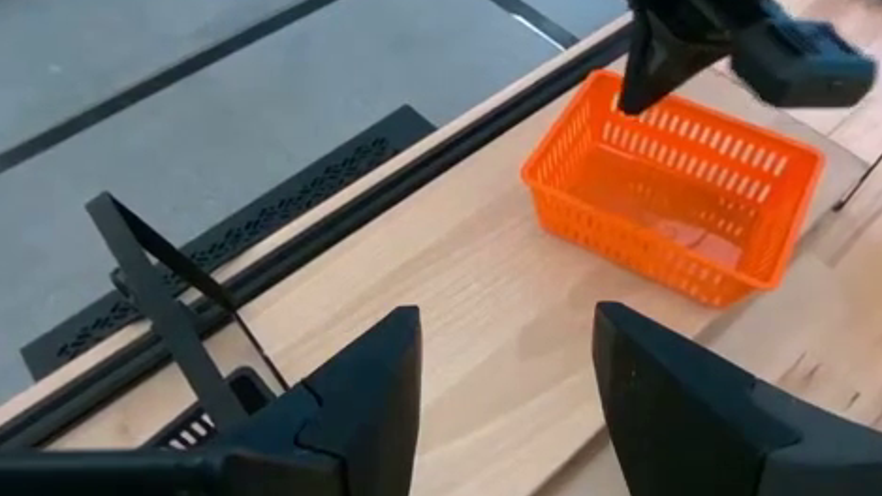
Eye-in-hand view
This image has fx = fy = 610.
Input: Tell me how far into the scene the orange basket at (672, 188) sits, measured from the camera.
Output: The orange basket has a depth from the camera of 42.9 cm.
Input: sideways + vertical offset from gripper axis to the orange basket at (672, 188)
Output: The sideways and vertical offset from the gripper's axis to the orange basket at (672, 188) is 14.6 cm to the right and 6.7 cm down.
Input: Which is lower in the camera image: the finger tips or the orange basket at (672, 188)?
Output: In the camera image, the finger tips appear lower than the orange basket at (672, 188).
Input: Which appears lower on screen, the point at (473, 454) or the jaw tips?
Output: The point at (473, 454) is lower in the photo.
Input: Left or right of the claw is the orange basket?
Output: To grasp the orange basket, the jaws have to slide right.
